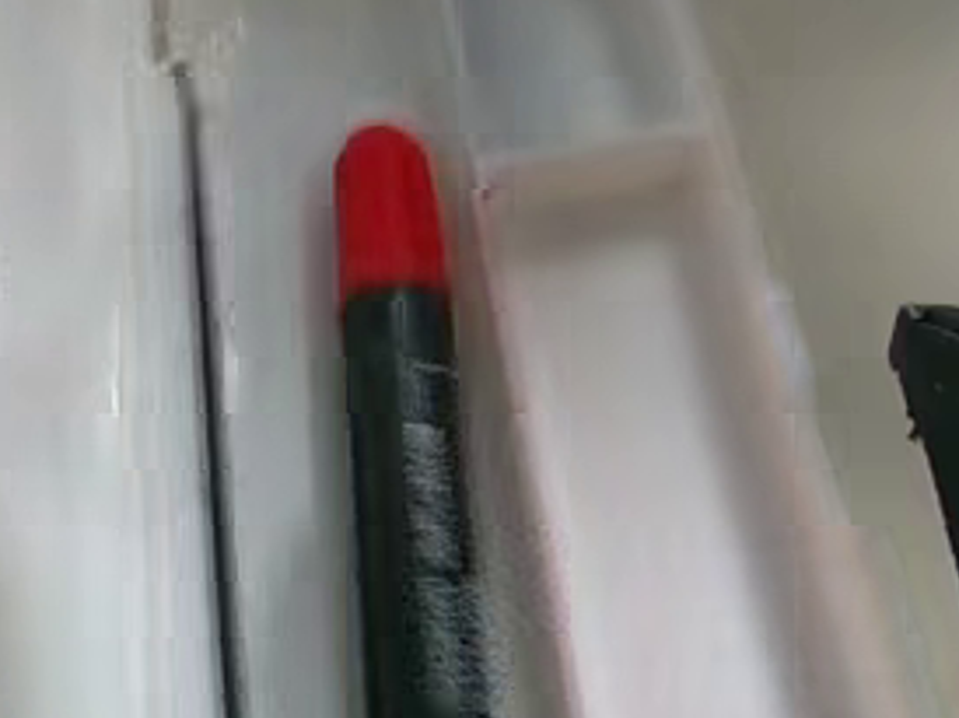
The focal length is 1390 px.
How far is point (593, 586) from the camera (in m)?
0.199
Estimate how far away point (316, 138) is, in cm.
24.1
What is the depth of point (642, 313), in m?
0.217
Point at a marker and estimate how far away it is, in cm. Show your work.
Position in the image: (428, 702)
Edge pixels: (360, 563), (475, 553)
Size in pixels = sqrt((475 - 360)**2 + (563 - 553)**2) = 115 px
True size ~ 1.6 cm
Depth = focal length * true size / size in pixels = 1390 * 1.6 / 115 = 19.3 cm
